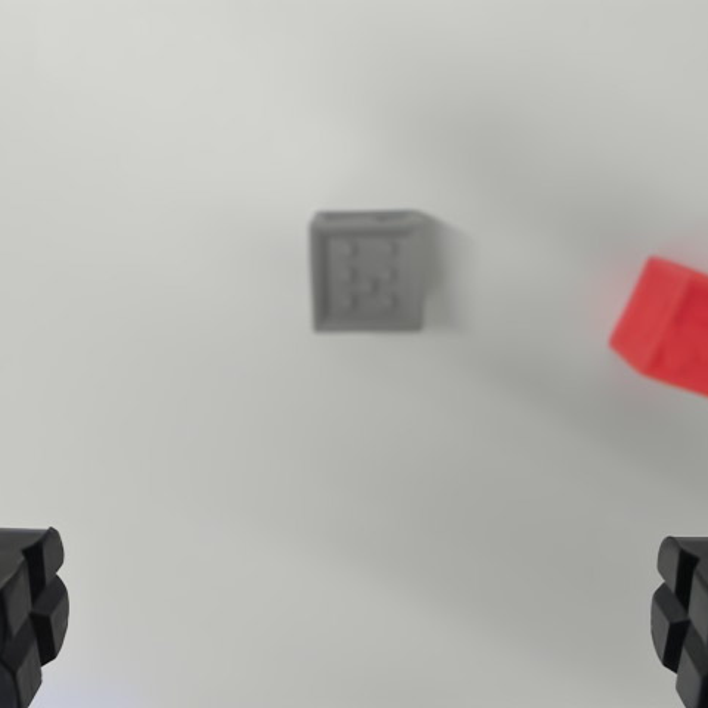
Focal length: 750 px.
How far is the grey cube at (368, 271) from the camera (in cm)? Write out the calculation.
True size ≈ 5.5 cm
Opposite edges: (311, 271), (425, 271)
Apparent size = 425 - 311 = 114 px
Distance = focal length * true size / apparent size = 750 * 5.5 / 114 = 36.2 cm
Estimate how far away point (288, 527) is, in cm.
45.6
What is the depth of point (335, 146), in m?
0.39
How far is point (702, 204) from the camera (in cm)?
40.2
